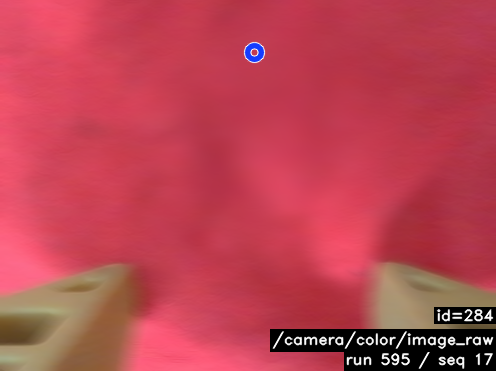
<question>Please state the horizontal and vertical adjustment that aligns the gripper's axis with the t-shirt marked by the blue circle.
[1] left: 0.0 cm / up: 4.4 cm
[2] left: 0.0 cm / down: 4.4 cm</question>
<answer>1</answer>
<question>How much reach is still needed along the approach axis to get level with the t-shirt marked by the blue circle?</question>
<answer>1.5 cm.</answer>
